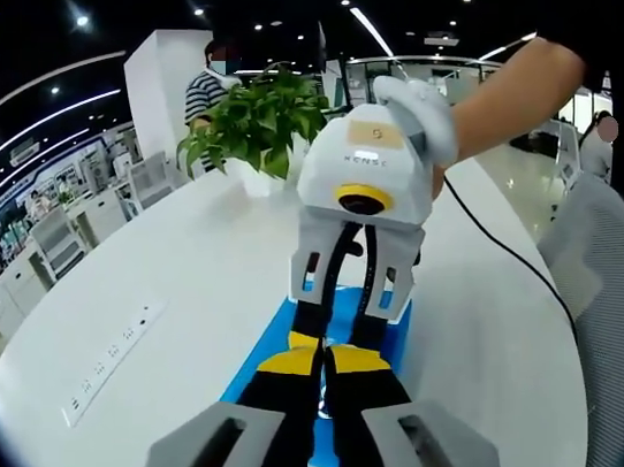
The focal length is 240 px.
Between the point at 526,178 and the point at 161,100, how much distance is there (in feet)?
16.288

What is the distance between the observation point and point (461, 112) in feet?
0.560

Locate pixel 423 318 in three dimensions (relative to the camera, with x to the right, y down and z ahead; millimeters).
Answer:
(125, 96, 243)

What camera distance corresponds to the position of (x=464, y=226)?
0.377 metres

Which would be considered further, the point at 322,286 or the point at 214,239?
the point at 214,239

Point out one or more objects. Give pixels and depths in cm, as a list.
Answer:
- white pillar [161, 98]: 226.5 cm

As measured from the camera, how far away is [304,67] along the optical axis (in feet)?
14.868

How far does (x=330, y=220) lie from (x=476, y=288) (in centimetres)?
23.5

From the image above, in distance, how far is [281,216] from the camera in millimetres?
524

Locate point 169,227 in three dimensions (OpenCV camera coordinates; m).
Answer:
(-0.400, -0.019, 0.602)

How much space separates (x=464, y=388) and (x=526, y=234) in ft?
1.081

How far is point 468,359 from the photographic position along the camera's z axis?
18.2cm

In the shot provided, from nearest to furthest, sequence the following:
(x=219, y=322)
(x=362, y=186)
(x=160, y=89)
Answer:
1. (x=362, y=186)
2. (x=219, y=322)
3. (x=160, y=89)

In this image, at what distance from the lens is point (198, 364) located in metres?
0.233

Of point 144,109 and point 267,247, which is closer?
point 267,247

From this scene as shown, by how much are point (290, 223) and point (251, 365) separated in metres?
0.334

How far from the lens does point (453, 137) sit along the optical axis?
0.322ft

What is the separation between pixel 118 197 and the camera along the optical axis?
185.0cm
